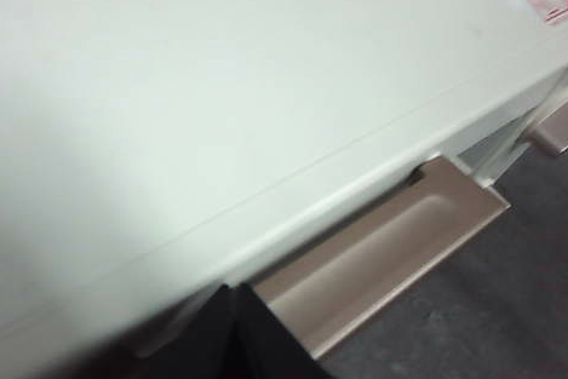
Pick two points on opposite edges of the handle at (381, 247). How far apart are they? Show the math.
True size ~ 2.2 cm
Endpoints: (359, 219), (410, 284)
Apparent size = sqrt((410 - 359)**2 + (284 - 219)**2) = 83 px
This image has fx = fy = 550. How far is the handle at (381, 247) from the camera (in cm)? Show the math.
Depth = focal length * true size / apparent size = 550 * 2.2 / 83 = 14.6 cm
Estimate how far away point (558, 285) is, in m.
0.403
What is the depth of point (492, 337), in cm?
36.6
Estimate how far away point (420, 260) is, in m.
0.154
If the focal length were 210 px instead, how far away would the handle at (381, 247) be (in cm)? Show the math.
Depth = focal length * true size / apparent size = 210 * 2.2 / 83 = 5.6 cm
